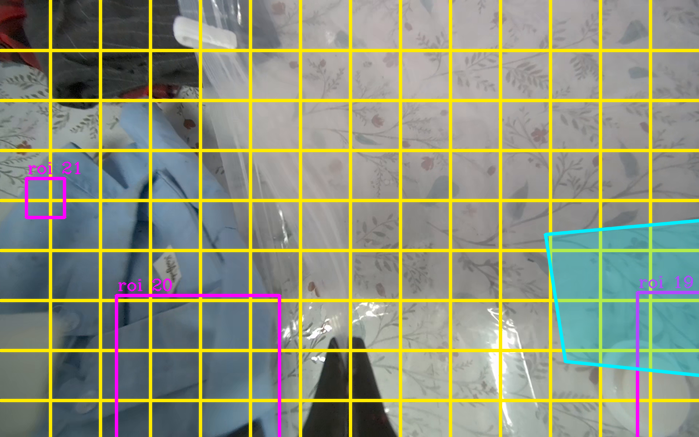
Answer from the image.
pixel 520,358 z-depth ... 17.8 cm
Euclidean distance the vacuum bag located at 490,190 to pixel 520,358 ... 12.0 cm
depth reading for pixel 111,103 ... 24.0 cm
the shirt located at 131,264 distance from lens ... 17.6 cm
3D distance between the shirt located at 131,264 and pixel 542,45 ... 38.4 cm
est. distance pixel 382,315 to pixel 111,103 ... 31.6 cm
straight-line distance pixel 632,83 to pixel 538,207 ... 13.9 cm
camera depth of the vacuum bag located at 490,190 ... 20.2 cm
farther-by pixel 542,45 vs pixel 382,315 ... 3.6 cm
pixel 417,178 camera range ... 20.8 cm
